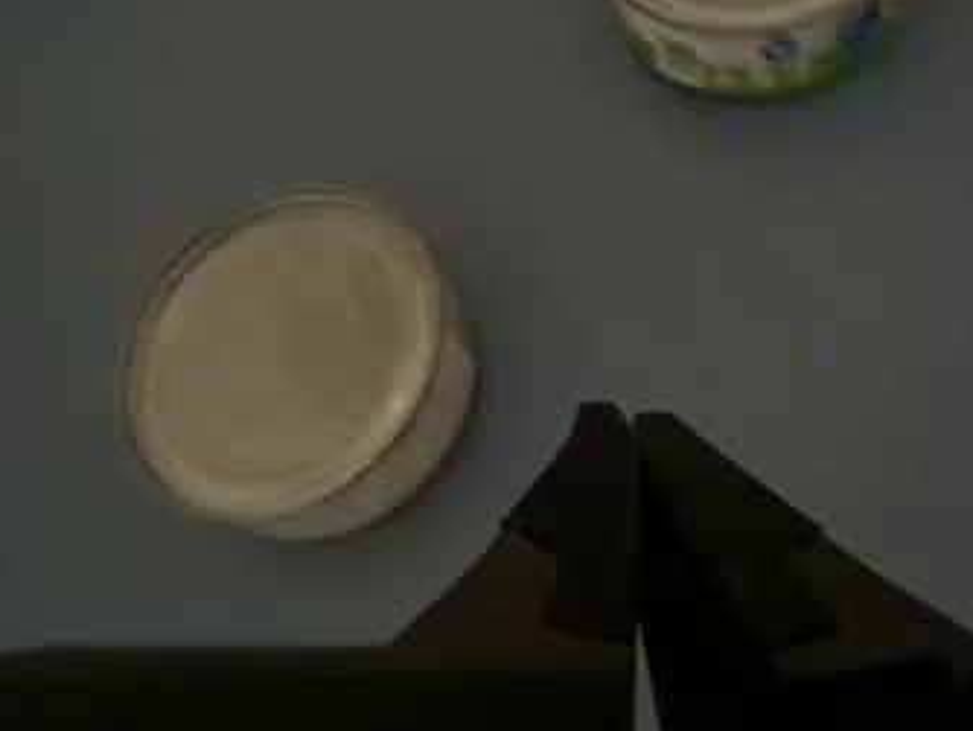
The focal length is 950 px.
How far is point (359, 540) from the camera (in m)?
0.240
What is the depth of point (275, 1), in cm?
32.8
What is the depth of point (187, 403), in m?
0.225
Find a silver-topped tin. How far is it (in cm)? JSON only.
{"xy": [298, 356], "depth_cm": 22.6}
